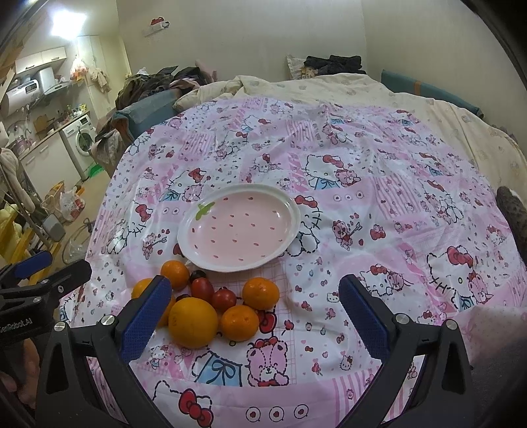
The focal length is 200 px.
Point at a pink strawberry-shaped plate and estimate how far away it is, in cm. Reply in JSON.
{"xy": [236, 229], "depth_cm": 34.6}
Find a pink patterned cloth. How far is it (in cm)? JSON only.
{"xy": [396, 211], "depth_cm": 29.6}
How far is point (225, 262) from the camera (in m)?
0.289
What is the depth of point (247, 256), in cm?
29.6
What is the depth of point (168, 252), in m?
0.311
